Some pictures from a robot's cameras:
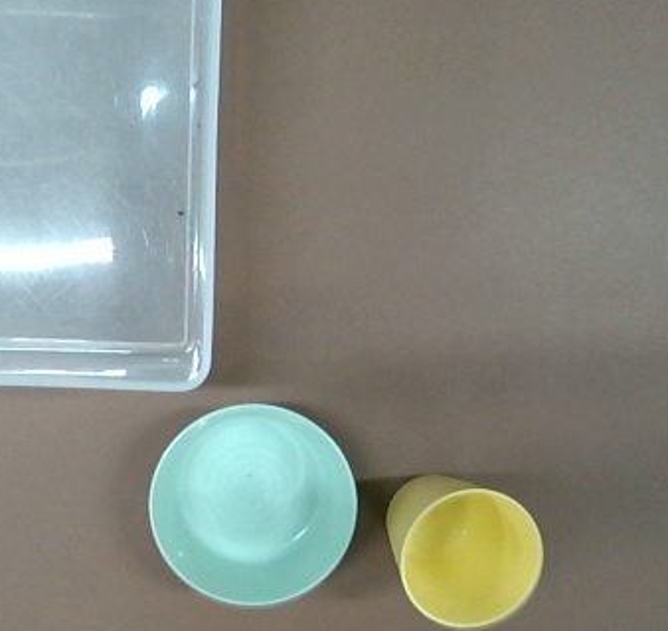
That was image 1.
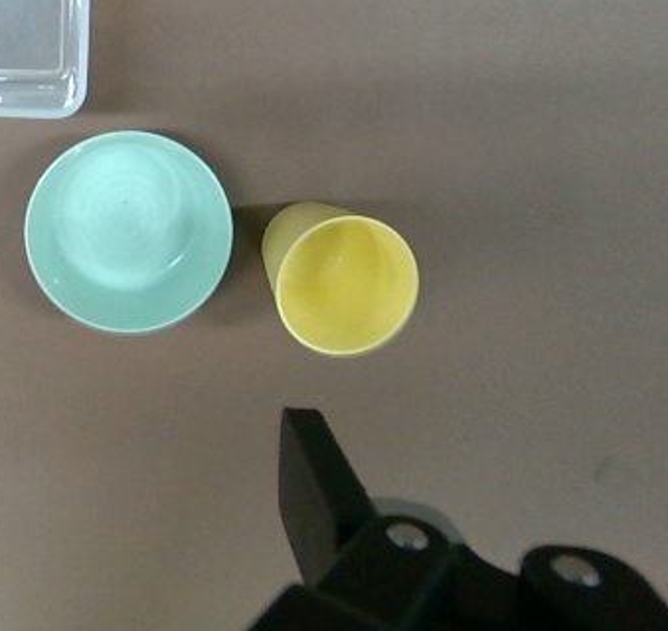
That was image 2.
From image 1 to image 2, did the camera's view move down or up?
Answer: down
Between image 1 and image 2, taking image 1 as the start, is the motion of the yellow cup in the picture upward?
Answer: yes
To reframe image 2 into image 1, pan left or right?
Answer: left
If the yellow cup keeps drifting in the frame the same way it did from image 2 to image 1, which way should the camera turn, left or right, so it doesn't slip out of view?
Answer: right
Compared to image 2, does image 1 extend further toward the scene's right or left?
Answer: left
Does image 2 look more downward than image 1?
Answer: yes
